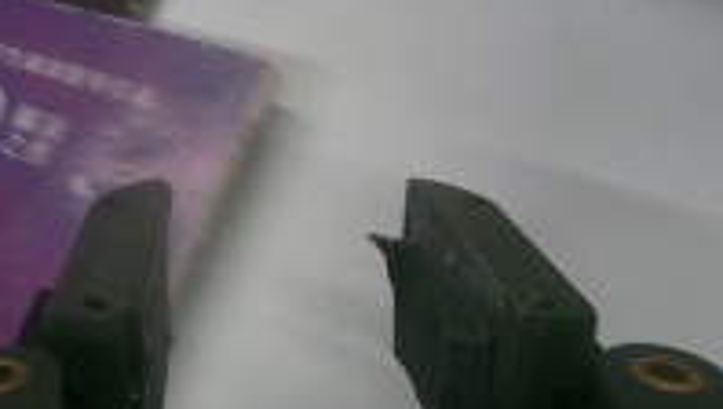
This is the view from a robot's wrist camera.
Input: Can you tell how far the spot at pixel (180, 231) is from the camera? Give it in millimetres.
Output: 135 mm
Input: Please compute the straight-line distance between the spot at pixel (199, 85) and the spot at pixel (169, 34). Give it in millimetres.
Output: 13 mm
Input: Would you say the spot at pixel (74, 381) is behind the spot at pixel (169, 34), depth-wise, from the camera's view? Yes or no?
Output: No
